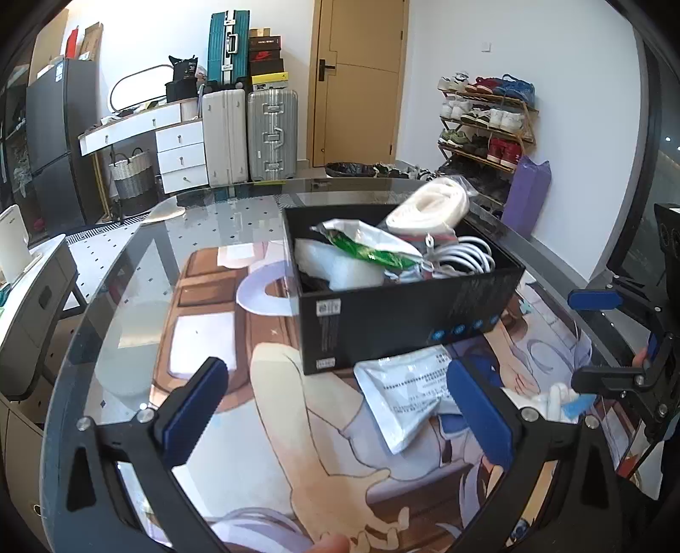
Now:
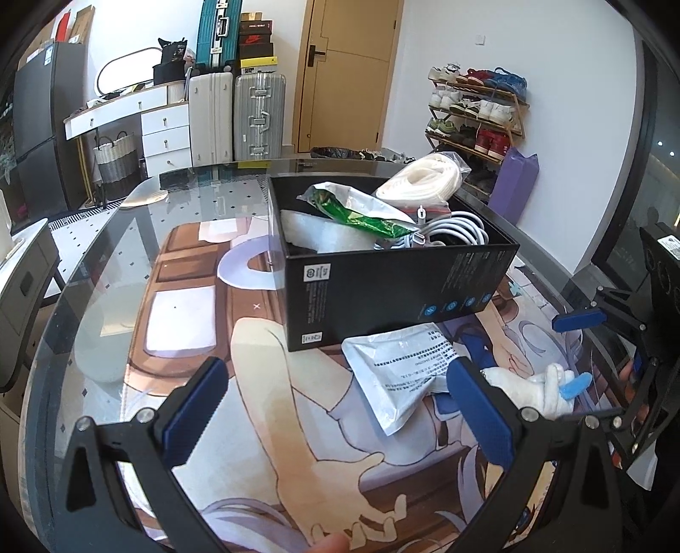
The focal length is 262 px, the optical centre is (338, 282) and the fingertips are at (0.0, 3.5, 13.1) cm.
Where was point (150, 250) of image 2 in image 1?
[168, 267]
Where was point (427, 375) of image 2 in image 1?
[433, 397]
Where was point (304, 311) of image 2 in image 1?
[318, 340]
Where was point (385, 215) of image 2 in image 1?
[392, 248]
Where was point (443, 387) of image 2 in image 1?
[448, 408]
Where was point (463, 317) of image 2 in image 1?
[471, 338]
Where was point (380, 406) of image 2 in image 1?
[387, 426]
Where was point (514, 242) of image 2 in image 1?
[520, 264]
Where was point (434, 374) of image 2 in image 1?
[440, 396]
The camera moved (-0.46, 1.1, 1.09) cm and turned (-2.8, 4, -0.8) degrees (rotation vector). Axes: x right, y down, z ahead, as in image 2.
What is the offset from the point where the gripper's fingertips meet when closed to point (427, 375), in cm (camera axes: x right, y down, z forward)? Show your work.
Match in image 1: (433, 397)
Lens distortion: too large to triangulate
Depth by eye ≈ 15.3 cm
Right of the camera ≈ 5.7 cm
Down from the camera ≈ 5.9 cm
Offset = (right, down, depth) − fingertips = (5.7, 5.9, 15.3) − (0.0, 3.5, 13.1) = (5.7, 2.4, 2.2) cm
Would the fingertips close on that exact spot? no
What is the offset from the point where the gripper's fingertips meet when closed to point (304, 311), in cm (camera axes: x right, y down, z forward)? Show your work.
Match in image 1: (318, 340)
Lens distortion: small
Without the rotation = (318, 340) rotated by (2.8, -4, 0.8) degrees = (299, 327)
Disparity in y = 327 − 311 = 16 px
Pixels from centre = 327 − 282 = 45 px
Depth = (focal length × move down − pixels from centre × move ahead) ÷ disparity = (262 × 1.1 − 45 × 1.09) ÷ 16 = (288.2 − 49.05) ÷ 16 = 239.15 ÷ 16 = 14.9 cm
Right of the camera = (x − centre x) × depth ÷ focal length = (304 − 338) × 14.9 ÷ 262 = -1.9 cm
Down from the camera = (y − centre y) × depth ÷ focal length = (311 − 282) × 14.9 ÷ 262 = 1.6 cm
Offset = (right, down, depth) − fingertips = (-1.9, 1.6, 14.9) − (0.0, 3.5, 13.1) = (-1.9, -1.9, 1.8) cm
Would the fingertips close on that exact spot? no
